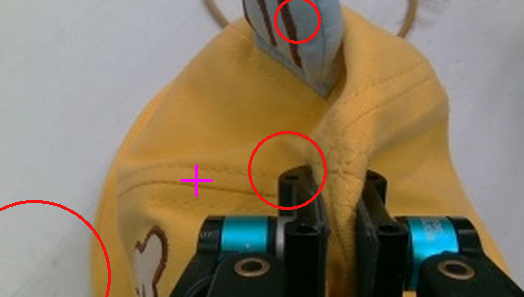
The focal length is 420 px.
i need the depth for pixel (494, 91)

Around 11.2 in

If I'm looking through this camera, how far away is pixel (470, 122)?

Around 10.7 in

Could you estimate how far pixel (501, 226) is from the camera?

Around 9.4 in

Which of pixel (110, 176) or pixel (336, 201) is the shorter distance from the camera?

Pixel (336, 201)

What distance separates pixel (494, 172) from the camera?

Around 10.0 in

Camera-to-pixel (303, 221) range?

Around 3.3 in

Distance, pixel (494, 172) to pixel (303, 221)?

Around 8.7 in

